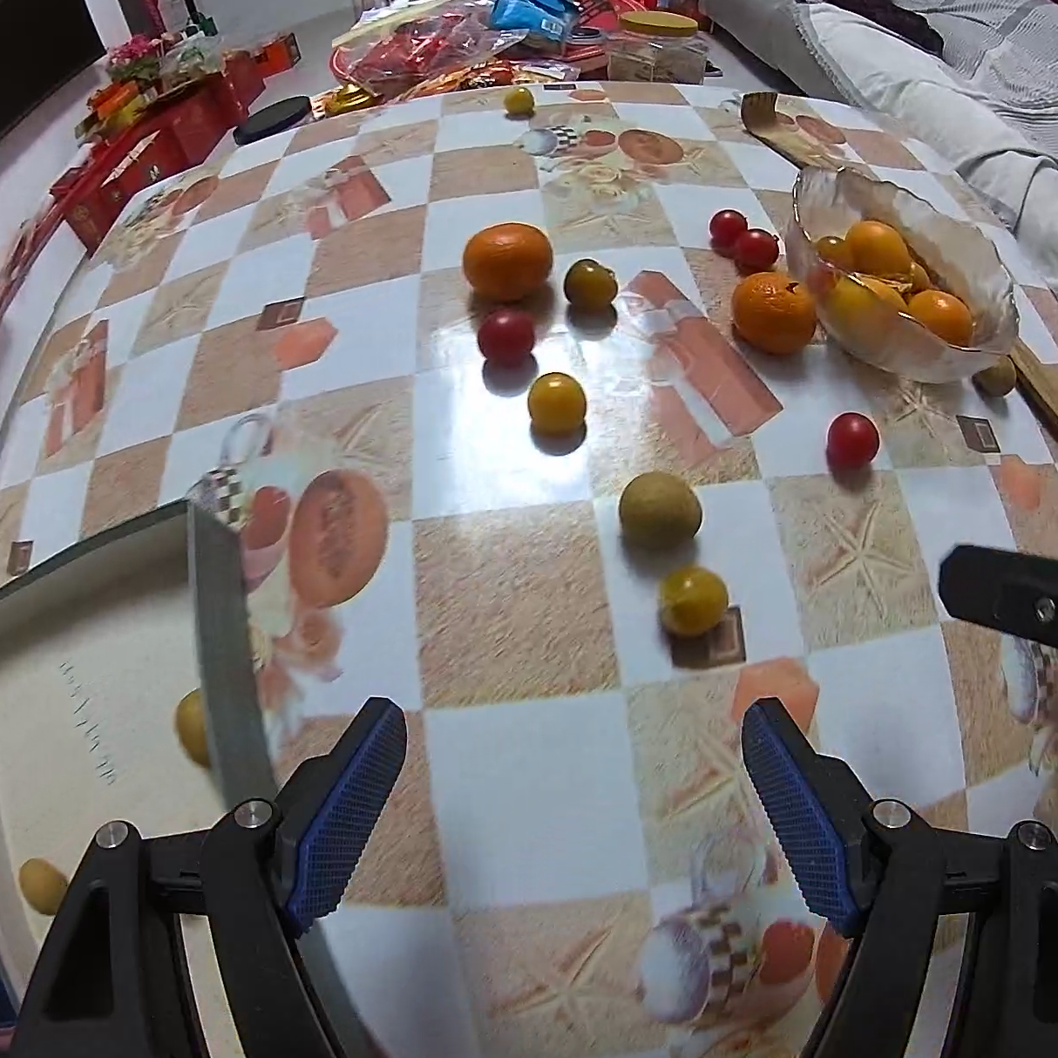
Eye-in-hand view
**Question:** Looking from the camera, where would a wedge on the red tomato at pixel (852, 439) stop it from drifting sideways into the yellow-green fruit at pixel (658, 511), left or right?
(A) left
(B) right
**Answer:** A

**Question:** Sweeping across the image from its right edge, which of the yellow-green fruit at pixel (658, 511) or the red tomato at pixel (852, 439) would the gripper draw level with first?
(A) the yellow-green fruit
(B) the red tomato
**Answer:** B

